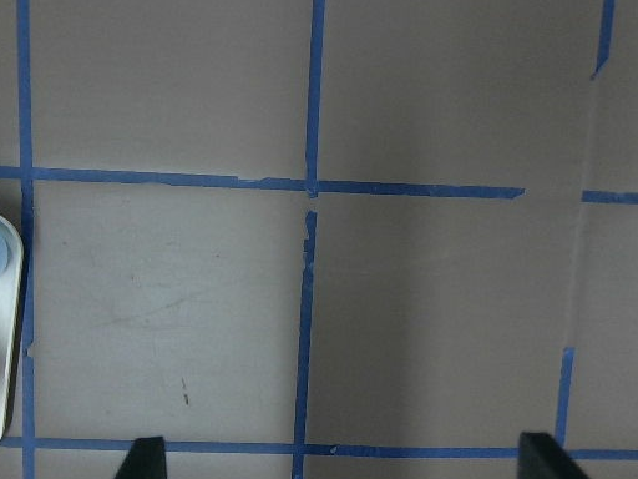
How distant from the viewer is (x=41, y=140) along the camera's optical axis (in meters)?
0.470

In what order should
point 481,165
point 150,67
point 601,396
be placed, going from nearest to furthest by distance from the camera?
1. point 150,67
2. point 481,165
3. point 601,396

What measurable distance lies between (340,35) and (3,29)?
0.275 metres

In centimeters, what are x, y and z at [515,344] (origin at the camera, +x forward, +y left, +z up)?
(52.8, -17.6, -9.5)

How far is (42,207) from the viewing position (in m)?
0.477

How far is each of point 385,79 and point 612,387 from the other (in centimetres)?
34.8

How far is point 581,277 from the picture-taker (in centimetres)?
52.5

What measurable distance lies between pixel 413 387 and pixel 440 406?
31mm

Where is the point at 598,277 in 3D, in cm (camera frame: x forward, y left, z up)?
(52.7, -24.9, -3.4)

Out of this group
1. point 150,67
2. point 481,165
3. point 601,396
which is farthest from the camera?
point 601,396

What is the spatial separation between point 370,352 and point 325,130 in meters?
0.199

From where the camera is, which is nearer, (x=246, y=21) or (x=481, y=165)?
(x=246, y=21)

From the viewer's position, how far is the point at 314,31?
1.569 ft

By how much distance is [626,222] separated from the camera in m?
0.522

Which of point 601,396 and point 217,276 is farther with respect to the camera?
point 601,396

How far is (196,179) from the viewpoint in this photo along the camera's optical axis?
1.589 ft

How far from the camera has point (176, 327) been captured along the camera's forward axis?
500mm

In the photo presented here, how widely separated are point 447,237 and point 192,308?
0.758 feet

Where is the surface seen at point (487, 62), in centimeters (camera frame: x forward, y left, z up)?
(49.4, -14.2, 14.9)

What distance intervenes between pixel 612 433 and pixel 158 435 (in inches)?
16.39

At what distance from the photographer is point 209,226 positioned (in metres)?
0.491

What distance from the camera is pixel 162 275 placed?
493 millimetres
